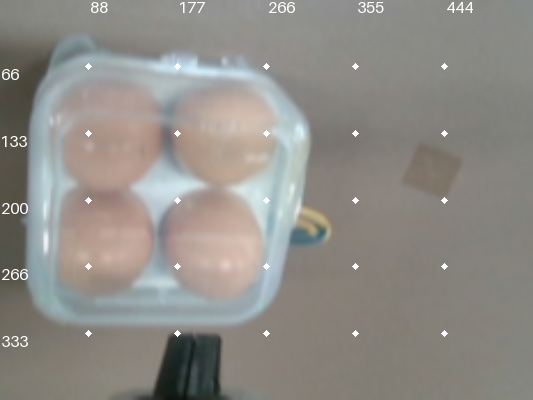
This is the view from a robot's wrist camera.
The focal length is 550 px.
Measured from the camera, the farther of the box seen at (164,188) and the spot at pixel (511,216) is the spot at pixel (511,216).
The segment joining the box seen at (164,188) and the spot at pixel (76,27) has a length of 7.9 cm.
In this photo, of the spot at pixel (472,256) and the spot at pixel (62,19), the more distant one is the spot at pixel (472,256).
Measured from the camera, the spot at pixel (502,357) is 36.3 cm away.
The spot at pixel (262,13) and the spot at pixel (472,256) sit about 18.8 cm from each other.
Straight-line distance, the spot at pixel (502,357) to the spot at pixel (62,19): 32.5 cm.
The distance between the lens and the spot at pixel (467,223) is 31.8 cm.
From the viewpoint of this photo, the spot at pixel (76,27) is 22.3 cm away.
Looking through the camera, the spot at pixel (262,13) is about 24.3 cm away.
